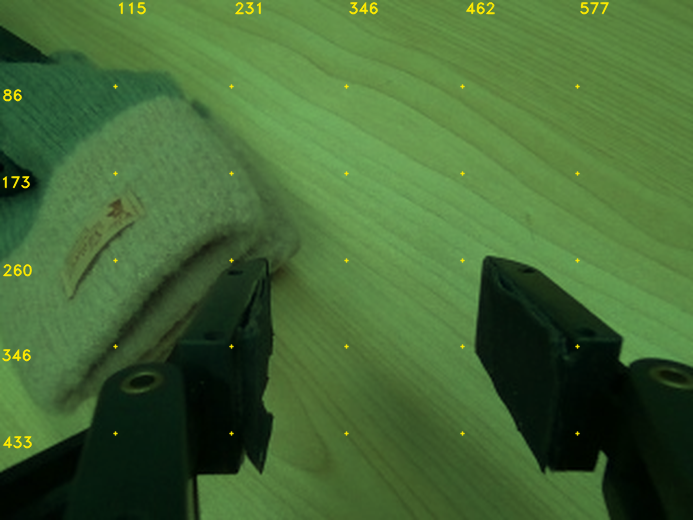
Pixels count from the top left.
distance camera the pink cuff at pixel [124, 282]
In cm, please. Roughly 12 cm from the viewpoint.
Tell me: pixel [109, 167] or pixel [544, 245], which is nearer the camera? Pixel [109, 167] is nearer.
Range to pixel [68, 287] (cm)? Approximately 13 cm.
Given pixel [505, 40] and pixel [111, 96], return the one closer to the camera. Pixel [111, 96] sits closer.
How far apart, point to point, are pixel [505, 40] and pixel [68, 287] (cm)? Estimated: 18 cm.
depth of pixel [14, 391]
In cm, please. 14 cm or so.
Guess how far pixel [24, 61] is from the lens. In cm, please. That's 16 cm.
